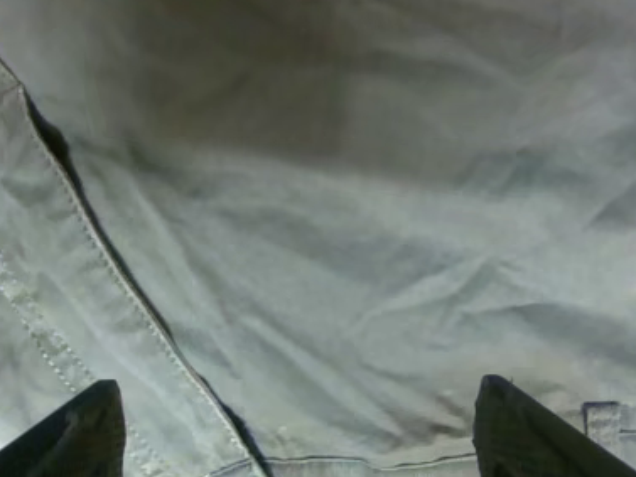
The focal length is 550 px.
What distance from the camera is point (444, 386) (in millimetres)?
166

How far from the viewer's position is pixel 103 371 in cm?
16.8

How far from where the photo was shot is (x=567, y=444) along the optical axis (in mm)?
71

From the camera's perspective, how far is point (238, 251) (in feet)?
0.509

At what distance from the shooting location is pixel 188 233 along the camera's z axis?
15.3cm

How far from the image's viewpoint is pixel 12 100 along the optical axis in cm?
14.3
